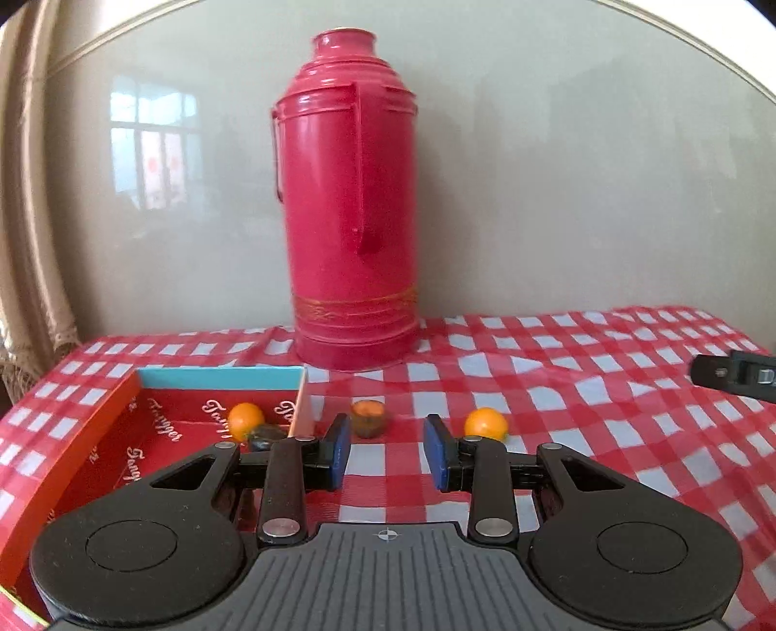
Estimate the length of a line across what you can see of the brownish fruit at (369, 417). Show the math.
Real size ≈ 3.1 cm
Edge pixels: (369, 400), (369, 438)
Size in pixels = 438 − 400 = 38 px
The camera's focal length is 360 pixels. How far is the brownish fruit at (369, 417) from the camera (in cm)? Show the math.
Distance = focal length × real size / size in pixels = 360 × 3.1 / 38 = 29.4 cm
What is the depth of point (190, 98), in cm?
38.3
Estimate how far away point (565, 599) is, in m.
0.039
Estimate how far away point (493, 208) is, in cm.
46.6
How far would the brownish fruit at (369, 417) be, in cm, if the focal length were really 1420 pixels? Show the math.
Distance = focal length × real size / size in pixels = 1420 × 3.1 / 38 = 115.8 cm
